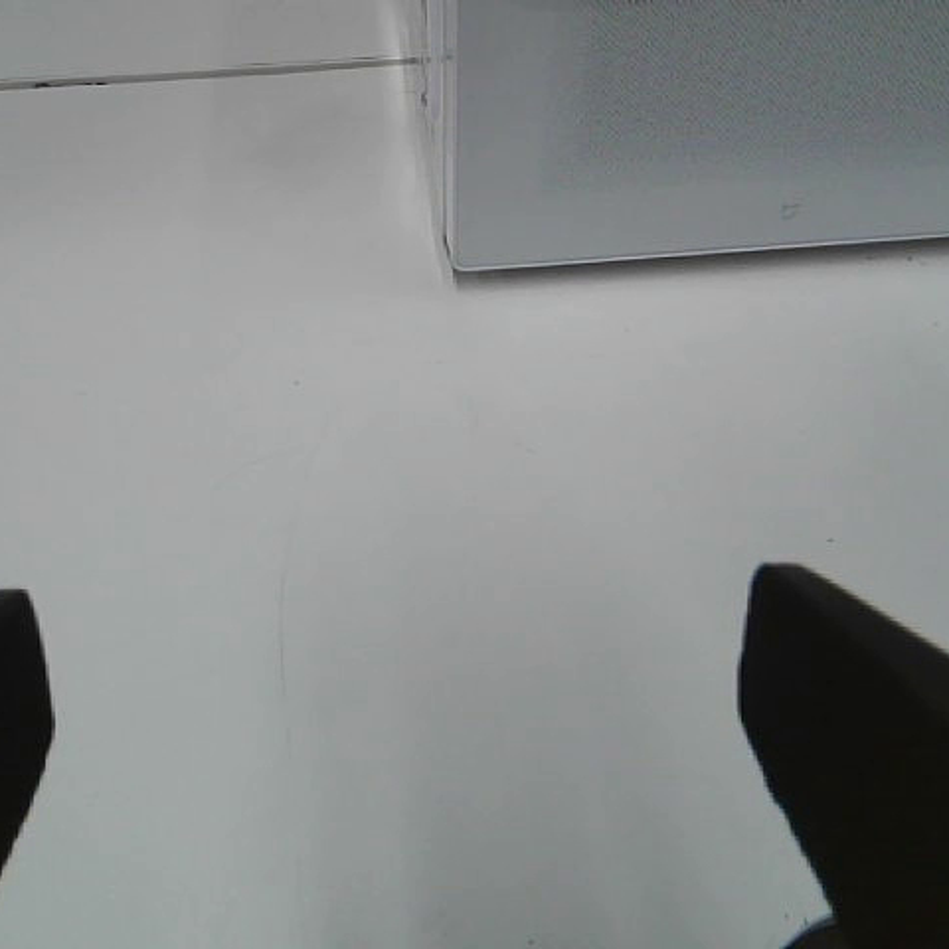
### How far does the microwave at 607,129 sit to either side of the jaws? Report lengths in cm. Leave out the unit. Use signs: + is right.
+10.6

### Estimate how much forward motion is left before the fingertips come level with the microwave at 607,129. Report lengths in cm. Leave out the unit.
38.3

### Tell me the up/down offset of the microwave at 607,129 relative to the end effector's line of sight in the wrist image. Report lengths in cm. Leave out the unit. Positive means up.
+4.1

